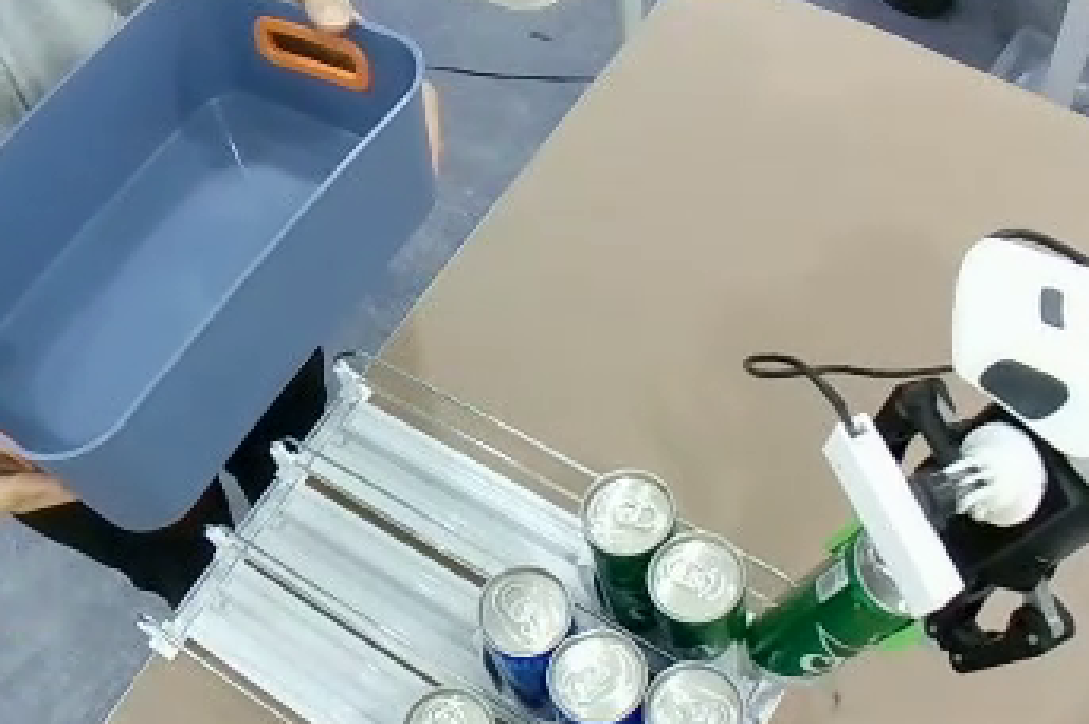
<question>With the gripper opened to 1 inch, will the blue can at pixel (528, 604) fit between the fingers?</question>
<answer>No.</answer>
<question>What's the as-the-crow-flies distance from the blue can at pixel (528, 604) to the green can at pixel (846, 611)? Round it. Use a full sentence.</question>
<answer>The direct distance between the blue can at pixel (528, 604) and the green can at pixel (846, 611) works out to 6 inches.</answer>
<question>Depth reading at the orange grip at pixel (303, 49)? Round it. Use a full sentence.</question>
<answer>Judging by eye, the orange grip at pixel (303, 49) is 23 inches from the camera.</answer>
